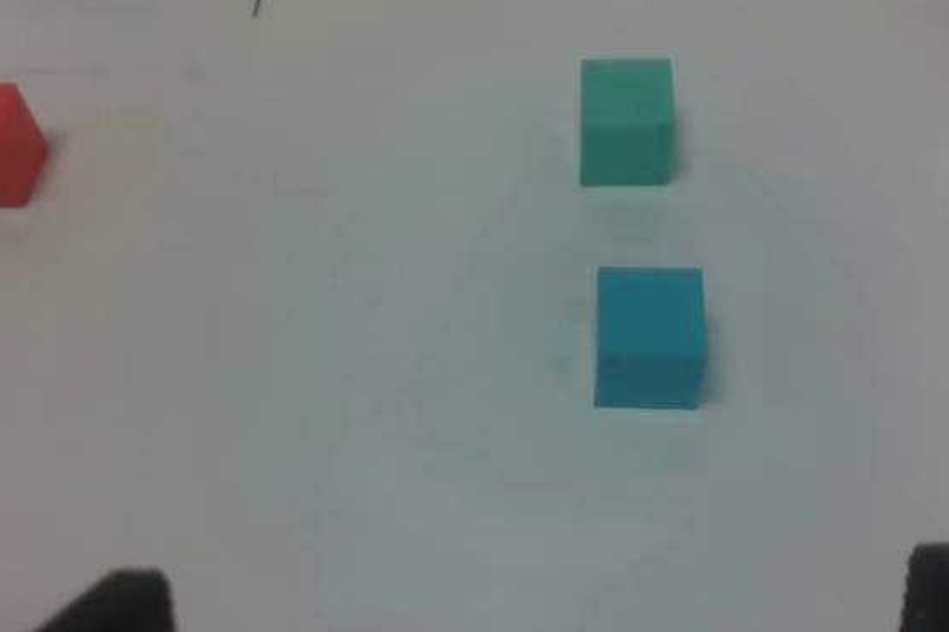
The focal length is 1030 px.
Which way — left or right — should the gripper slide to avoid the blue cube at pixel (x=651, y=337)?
Left
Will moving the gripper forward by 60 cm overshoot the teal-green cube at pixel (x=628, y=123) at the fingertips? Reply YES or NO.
YES
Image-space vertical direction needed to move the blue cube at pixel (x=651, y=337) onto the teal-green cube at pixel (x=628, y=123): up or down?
Up
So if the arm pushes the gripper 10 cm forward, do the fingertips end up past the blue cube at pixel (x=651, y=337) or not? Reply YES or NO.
NO
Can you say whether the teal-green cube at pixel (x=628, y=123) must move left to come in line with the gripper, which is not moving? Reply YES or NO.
YES
